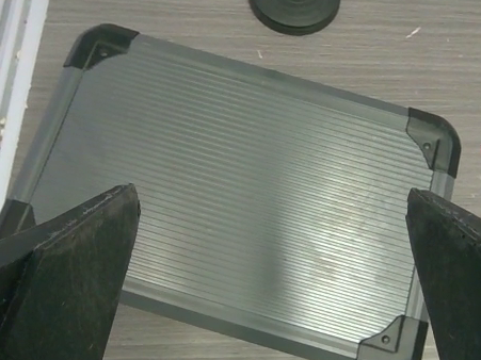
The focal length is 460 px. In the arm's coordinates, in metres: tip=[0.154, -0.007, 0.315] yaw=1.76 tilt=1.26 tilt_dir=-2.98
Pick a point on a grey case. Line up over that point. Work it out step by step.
Grey case: pixel (274, 164)
Where the gripper would land: (253, 266)
Offset right in the picture ≈ 0.014 m
Offset up in the picture ≈ 0.076 m
Picture right, in the arm's axes = (cos(yaw), sin(yaw)) = (cos(1.76), sin(1.76)) = (-0.188, 0.982)
Picture up, in the arm's axes = (-sin(yaw), cos(yaw)) = (-0.982, -0.188)
Move = offset right × picture right + offset up × picture up = 0.014 × (-0.188, 0.982) + 0.076 × (-0.982, -0.188) = (-0.077, -0.001) m
Target = tip + move = (0.154, -0.007) + (-0.077, -0.001) = (0.077, -0.008) m
Distance to move = √((-0.077)² + (-0.001)²) = 0.077 m
Lined up before moving (within 0.02 m)? 0.077 ≥ 0.02, so no
